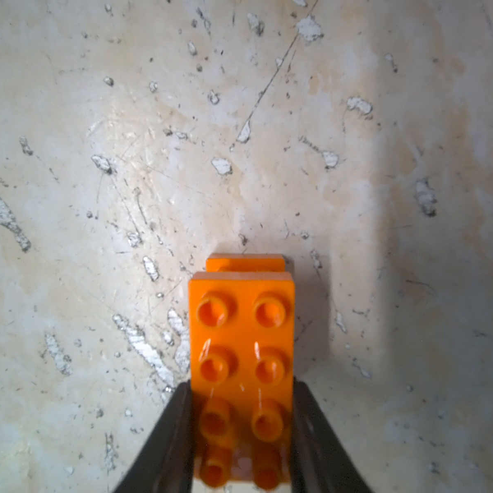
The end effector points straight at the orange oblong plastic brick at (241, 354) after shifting 2 mm right and 26 mm up.
